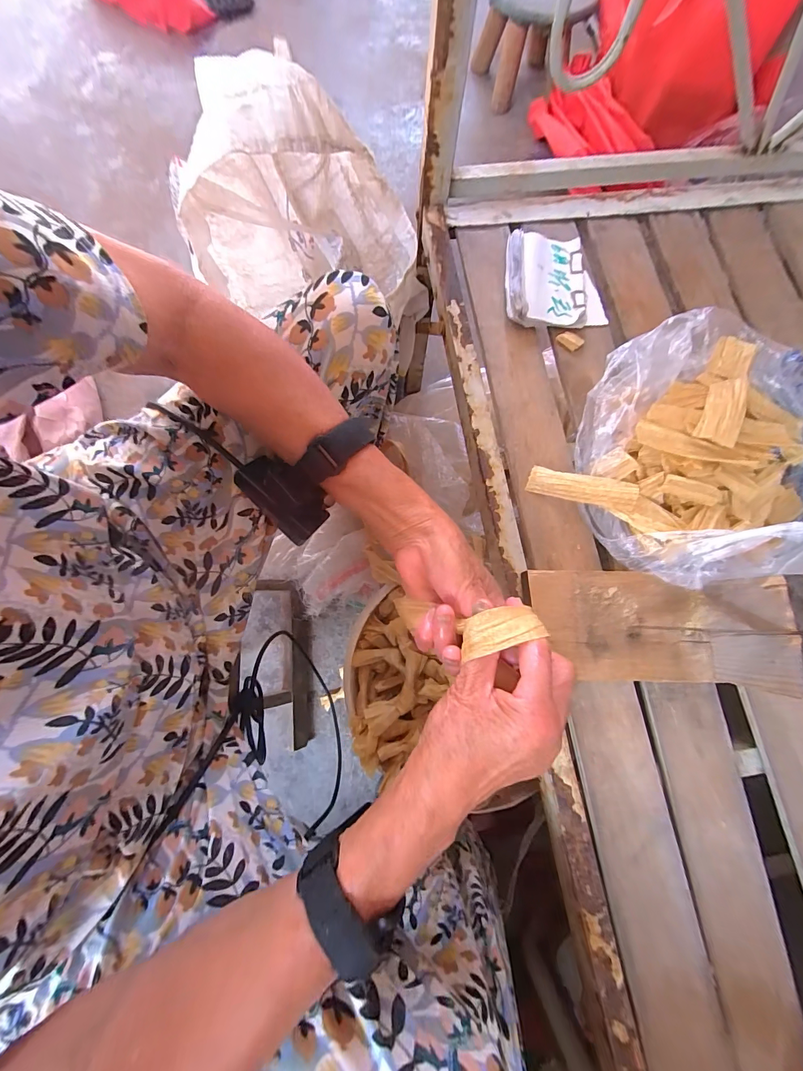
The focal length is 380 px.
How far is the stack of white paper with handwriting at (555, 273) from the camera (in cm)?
38.8
